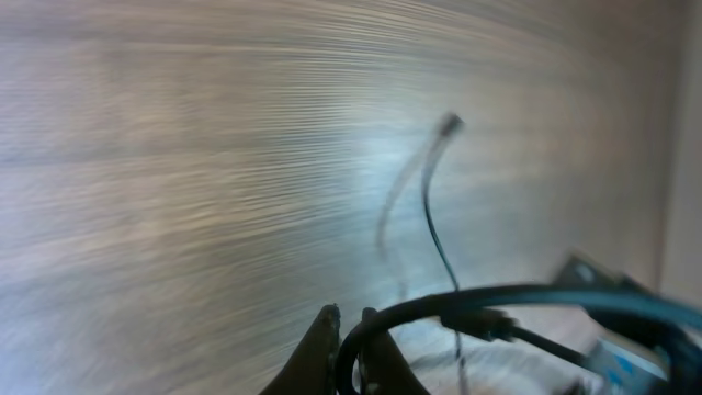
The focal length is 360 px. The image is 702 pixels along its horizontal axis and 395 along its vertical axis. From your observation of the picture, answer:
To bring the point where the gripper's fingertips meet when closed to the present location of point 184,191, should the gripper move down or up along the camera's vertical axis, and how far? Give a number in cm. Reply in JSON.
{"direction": "up", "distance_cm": 3.7}

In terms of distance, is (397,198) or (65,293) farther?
(397,198)

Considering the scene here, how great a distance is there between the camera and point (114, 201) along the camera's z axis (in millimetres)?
172

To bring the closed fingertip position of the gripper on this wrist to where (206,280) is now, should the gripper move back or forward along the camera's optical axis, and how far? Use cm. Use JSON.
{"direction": "forward", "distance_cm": 10.6}

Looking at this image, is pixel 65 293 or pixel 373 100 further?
pixel 373 100

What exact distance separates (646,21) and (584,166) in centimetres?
27.2

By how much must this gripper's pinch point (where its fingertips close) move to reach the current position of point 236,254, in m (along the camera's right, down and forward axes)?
(-0.067, -0.001, 0.115)

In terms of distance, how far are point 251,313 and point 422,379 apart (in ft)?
0.623

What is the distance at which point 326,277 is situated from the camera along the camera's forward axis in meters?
0.249

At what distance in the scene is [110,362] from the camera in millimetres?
178

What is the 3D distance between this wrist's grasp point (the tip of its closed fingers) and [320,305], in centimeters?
16.1

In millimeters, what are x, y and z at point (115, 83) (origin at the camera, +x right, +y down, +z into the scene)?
(-111, -54, 166)

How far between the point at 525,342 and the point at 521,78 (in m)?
0.309

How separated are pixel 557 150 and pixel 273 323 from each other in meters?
0.378

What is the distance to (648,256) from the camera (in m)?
0.677

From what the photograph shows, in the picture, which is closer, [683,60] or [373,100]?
[373,100]

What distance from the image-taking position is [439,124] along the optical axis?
0.297m

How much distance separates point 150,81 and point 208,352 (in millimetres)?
152

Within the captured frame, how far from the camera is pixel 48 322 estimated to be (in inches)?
6.38

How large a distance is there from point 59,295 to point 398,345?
23.7 cm

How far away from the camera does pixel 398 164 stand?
0.275 meters

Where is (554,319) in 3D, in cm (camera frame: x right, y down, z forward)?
(27.1, 16.2, 47.2)

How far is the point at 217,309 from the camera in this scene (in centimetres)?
20.7

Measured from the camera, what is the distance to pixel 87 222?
0.166 meters

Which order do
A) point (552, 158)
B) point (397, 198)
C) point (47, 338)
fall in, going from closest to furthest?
point (47, 338) < point (397, 198) < point (552, 158)

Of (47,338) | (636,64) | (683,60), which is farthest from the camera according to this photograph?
(683,60)

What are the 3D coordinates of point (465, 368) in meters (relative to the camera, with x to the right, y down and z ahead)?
(0.117, 0.174, 0.363)
